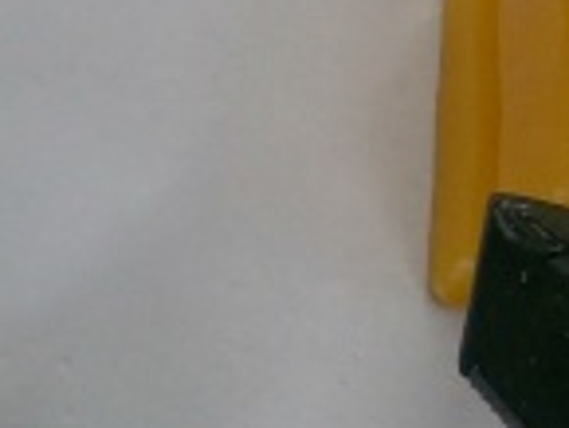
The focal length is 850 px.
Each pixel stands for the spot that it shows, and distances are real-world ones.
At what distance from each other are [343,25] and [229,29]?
1.27 inches

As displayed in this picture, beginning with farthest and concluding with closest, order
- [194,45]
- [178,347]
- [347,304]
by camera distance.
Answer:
[194,45] > [347,304] > [178,347]

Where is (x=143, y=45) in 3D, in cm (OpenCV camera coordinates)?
(-3.4, -4.0, 20.0)

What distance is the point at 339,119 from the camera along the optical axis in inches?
8.32

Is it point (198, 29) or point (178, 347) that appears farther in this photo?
point (198, 29)

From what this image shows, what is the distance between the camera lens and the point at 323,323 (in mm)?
178

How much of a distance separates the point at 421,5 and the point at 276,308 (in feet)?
0.35

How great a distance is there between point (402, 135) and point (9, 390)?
0.12 meters

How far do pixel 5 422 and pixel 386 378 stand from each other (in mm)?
77

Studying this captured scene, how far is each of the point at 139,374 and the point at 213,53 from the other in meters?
0.09

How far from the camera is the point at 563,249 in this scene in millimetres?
98

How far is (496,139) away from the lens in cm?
19.4

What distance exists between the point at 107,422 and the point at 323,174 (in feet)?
0.26

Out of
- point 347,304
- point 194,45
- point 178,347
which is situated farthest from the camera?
point 194,45

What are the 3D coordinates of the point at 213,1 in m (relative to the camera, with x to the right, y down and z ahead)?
(-0.018, -0.053, 0.217)

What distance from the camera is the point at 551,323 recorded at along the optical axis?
0.10m

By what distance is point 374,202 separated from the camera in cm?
20.2

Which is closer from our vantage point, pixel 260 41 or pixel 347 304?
pixel 347 304

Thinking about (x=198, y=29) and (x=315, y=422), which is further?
(x=198, y=29)

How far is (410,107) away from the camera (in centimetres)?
22.3

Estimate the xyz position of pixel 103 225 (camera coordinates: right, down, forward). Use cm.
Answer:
(-3.7, 0.2, 17.0)

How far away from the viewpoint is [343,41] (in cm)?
22.6

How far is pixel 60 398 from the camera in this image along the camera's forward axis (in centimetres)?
14.8
